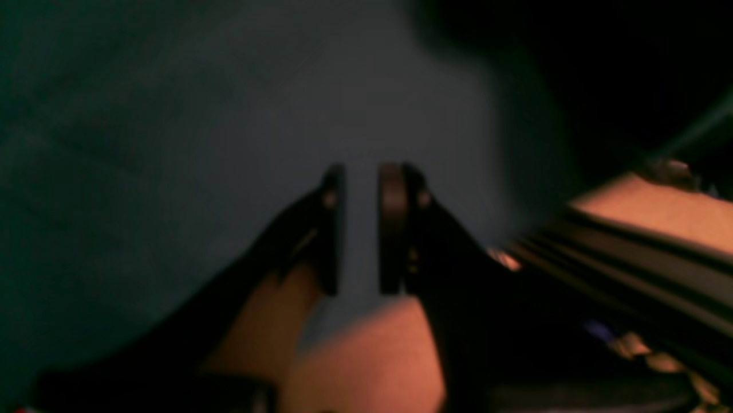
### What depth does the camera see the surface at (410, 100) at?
~0.154 metres

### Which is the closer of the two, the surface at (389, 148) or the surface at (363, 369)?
The surface at (389, 148)

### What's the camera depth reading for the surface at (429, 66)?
~0.151 metres

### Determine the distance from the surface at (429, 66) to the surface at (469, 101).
~0.026 metres

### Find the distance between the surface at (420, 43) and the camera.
~0.148 metres

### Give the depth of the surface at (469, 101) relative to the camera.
~0.155 metres

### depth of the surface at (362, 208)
~0.164 metres

